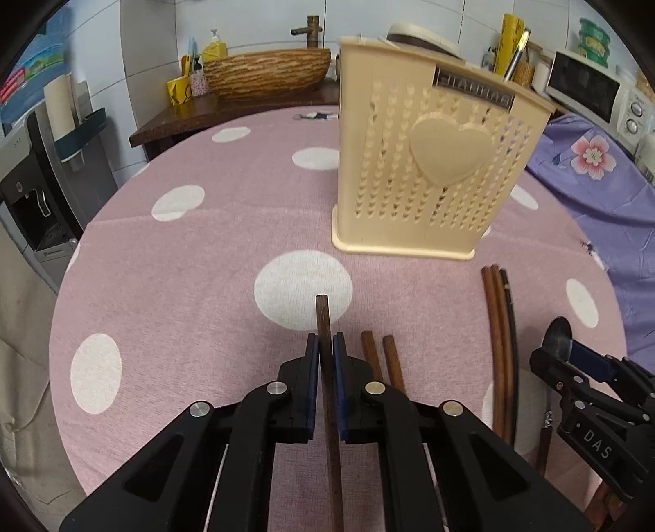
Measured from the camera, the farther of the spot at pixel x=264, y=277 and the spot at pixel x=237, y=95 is the spot at pixel x=237, y=95.
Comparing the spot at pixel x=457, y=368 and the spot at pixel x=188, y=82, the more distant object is the spot at pixel x=188, y=82.
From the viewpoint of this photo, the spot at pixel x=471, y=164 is 129 mm away.
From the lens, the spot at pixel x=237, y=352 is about 147 mm away.
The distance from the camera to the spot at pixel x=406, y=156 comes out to 132 mm.
